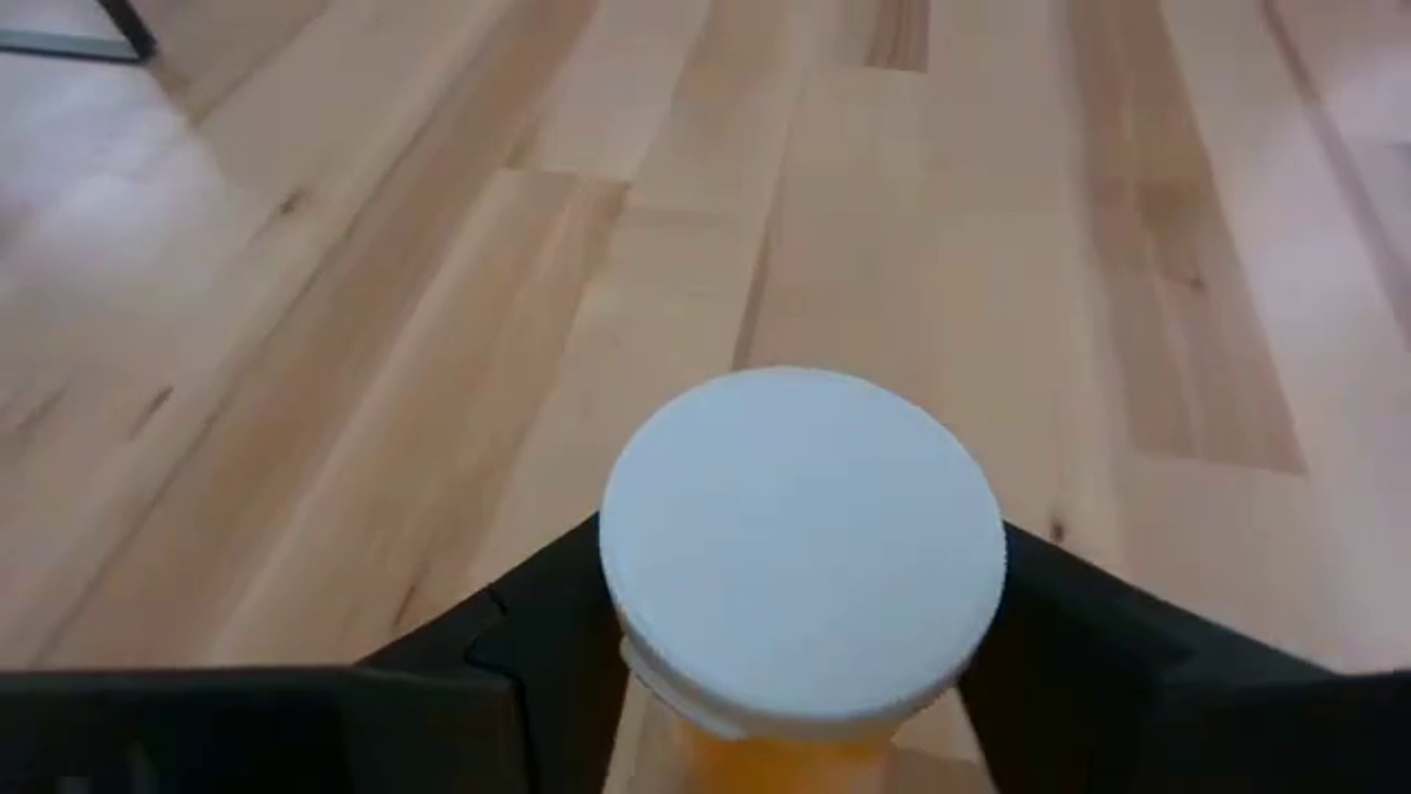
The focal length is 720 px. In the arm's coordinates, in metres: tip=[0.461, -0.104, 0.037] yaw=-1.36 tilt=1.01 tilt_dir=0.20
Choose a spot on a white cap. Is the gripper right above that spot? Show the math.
White cap: at (801, 526)
Spot straight below the gripper: (778, 528)
Gap right in the picture ≈ 0.000 m
Gap up in the picture ≈ -0.014 m
Picture right, in the arm's axes = (cos(yaw), sin(yaw)) = (cos(-1.36), sin(-1.36)) = (0.209, -0.978)
Picture up, in the arm's axes = (-sin(yaw), cos(yaw)) = (0.978, 0.209)
Move = gap right × picture right + gap up × picture up = 0.000 × (0.209, -0.978) + (-0.014) × (0.978, 0.209) = (-0.014, -0.003) m
Goal = tip + move = (0.461, -0.104) + (-0.014, -0.003) = (0.447, -0.107) m
Length of the move = √((-0.014)² + (-0.003)²) = 0.014 m
Lined up (within 0.02 m)? 0.014 < 0.02, so yes
